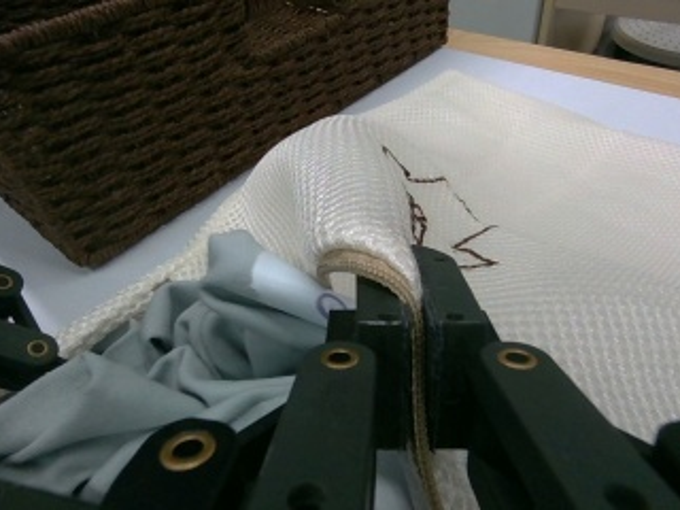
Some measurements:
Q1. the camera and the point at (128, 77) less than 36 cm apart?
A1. Yep

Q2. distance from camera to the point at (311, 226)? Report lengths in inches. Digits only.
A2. 4.5

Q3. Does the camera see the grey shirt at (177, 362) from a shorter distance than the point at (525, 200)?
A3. Yep

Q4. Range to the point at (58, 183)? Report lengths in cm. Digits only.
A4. 24.1

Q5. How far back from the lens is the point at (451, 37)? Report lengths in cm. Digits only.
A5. 44.7

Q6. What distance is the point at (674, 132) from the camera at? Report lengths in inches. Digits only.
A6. 11.5

